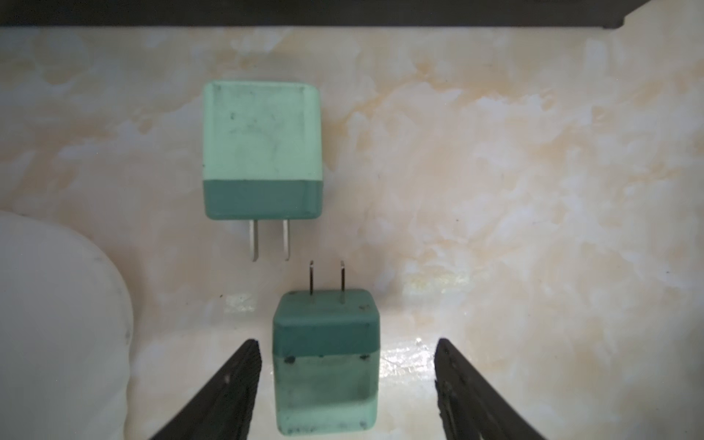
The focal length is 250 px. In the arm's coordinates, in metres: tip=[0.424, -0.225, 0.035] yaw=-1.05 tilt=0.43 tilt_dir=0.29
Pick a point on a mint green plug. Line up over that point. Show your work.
Mint green plug: pixel (326, 362)
Where the gripper would land: (350, 355)
Offset right in the picture ≈ -0.009 m
Offset up in the picture ≈ -0.001 m
Picture right, in the arm's axes = (cos(yaw), sin(yaw)) = (cos(-1.05), sin(-1.05)) = (0.498, -0.867)
Picture up, in the arm's axes = (-sin(yaw), cos(yaw)) = (0.867, 0.498)
Move = offset right × picture right + offset up × picture up = -0.009 × (0.498, -0.867) + (-0.001) × (0.867, 0.498) = (-0.005, 0.007) m
New position = tip + move = (0.424, -0.225) + (-0.005, 0.007) = (0.419, -0.218) m
Length of the move = √((-0.005)² + 0.007²) = 0.009 m
Already lined up (within 0.02 m)? 0.009 < 0.02, so yes
